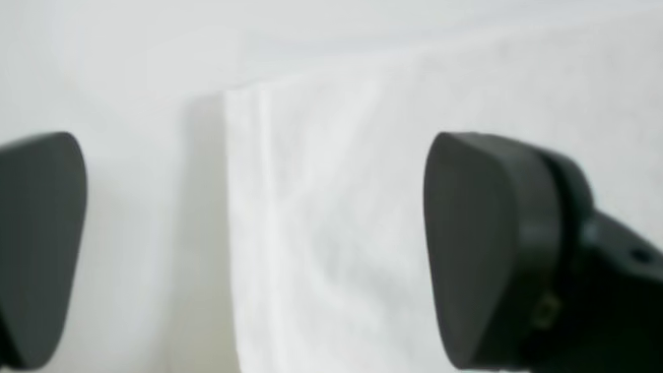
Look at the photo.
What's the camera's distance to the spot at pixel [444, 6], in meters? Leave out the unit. 0.215
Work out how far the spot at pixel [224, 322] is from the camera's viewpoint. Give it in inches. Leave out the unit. 8.6
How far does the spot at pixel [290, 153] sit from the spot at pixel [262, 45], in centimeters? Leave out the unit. 4.7
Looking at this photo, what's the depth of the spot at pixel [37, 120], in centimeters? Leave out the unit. 24.1
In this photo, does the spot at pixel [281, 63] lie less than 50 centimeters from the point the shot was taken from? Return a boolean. true
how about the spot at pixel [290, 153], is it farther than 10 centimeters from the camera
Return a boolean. true
